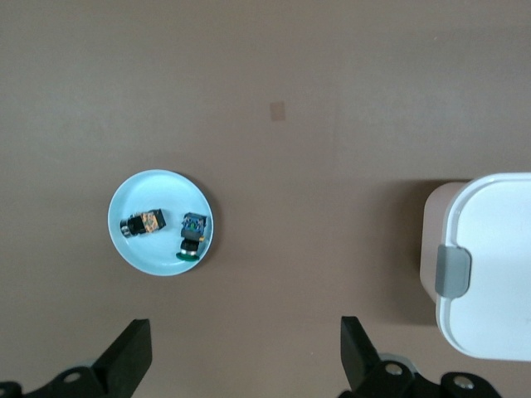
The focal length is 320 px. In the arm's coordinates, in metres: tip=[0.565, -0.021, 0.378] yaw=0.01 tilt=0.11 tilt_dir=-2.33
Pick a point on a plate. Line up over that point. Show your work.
Plate: at (158, 188)
Going straight down, the gripper lands at: (279, 201)
Offset right in the picture ≈ -0.208 m
Offset up in the picture ≈ 0.025 m
Picture right, in the arm's axes = (cos(yaw), sin(yaw)) = (cos(0.01), sin(0.01)) = (1.000, 0.010)
Picture up, in the arm's axes = (-sin(yaw), cos(yaw)) = (-0.010, 1.000)
Move = offset right × picture right + offset up × picture up = -0.208 × (1.000, 0.010) + 0.025 × (-0.010, 1.000) = (-0.208, 0.023) m
Goal = tip + move = (0.565, -0.021) + (-0.208, 0.023) = (0.357, 0.002) m
Distance to move = √((-0.208)² + 0.023²) = 0.209 m
Already lined up (within 0.02 m)? 0.209 ≥ 0.02, so no
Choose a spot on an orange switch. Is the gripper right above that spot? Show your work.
Orange switch: at (143, 225)
Going straight down, the gripper lands at: (279, 201)
Offset right in the picture ≈ -0.225 m
Offset up in the picture ≈ -0.033 m
Picture right, in the arm's axes = (cos(yaw), sin(yaw)) = (cos(0.01), sin(0.01)) = (1.000, 0.010)
Picture up, in the arm's axes = (-sin(yaw), cos(yaw)) = (-0.010, 1.000)
Move = offset right × picture right + offset up × picture up = -0.225 × (1.000, 0.010) + (-0.033) × (-0.010, 1.000) = (-0.225, -0.035) m
Goal = tip + move = (0.565, -0.021) + (-0.225, -0.035) = (0.340, -0.056) m
Distance to move = √((-0.225)² + (-0.035)²) = 0.228 m
Lined up (within 0.02 m)? 0.228 ≥ 0.02, so no
